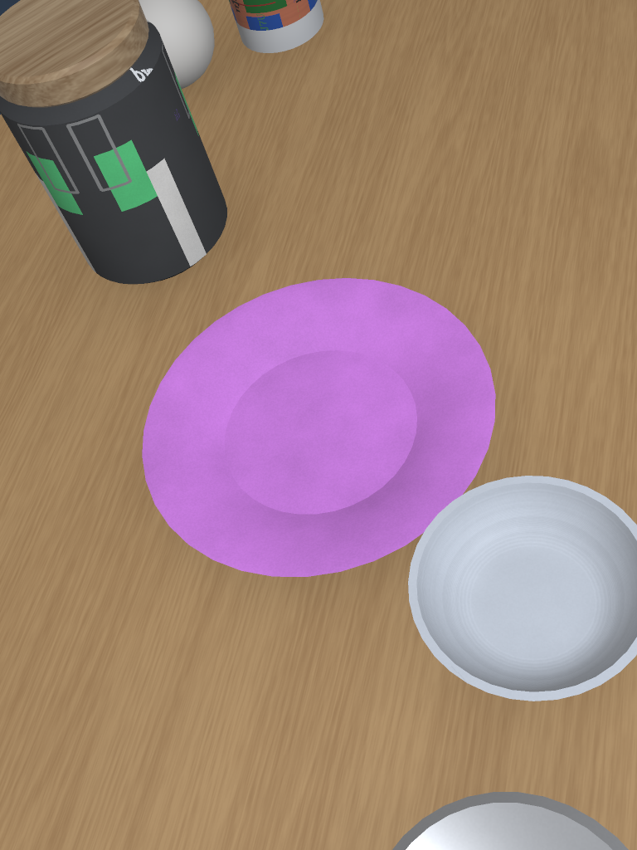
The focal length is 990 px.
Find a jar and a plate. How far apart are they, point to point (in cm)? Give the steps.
Jar: pixel (109, 135), depth ≈ 41.5 cm
Plate: pixel (318, 427), depth ≈ 41.4 cm
Gap across the image ≈ 15.0 cm
Depth gap = 41.5 - 41.4 = 0.1 cm
Total distance = sqrt(gap across the image^2 + depth gap^2) = sqrt(15.0^2 + 0.1^2) = 15.0 cm
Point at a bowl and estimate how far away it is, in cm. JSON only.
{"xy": [528, 588], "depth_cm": 35.3}
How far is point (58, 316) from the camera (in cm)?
49.2
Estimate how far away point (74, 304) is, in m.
0.495
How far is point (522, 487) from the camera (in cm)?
36.0
